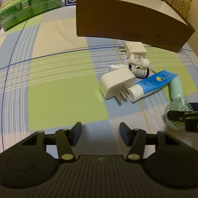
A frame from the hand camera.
How far is the smaller white charger at [134, 49] from where the picture was taken? Roughly is fine.
around 24 centimeters
In this picture, how far from the camera is the dark small bottle at [140, 71]? Roughly is fine.
around 22 centimeters
The dark small bottle at [140, 71] and the large white plug adapter at [117, 81]: distance? Roughly is fine.
around 8 centimeters
Give the depth of the brown cardboard box at [131, 25] relative to the camera. Roughly is fine.
around 24 centimeters
Order the white bottle at [138, 59] and the large white plug adapter at [117, 81] by distance to the camera: which is closest?
the large white plug adapter
Need depth of the spot at [182, 82] from the camera. Roughly is fine.
around 25 centimeters
distance from camera to the spot at [100, 66]? Roughly is fine.
around 24 centimeters
From where this photo was taken, how far away is the spot at [39, 94]? Roughly is fine.
around 20 centimeters
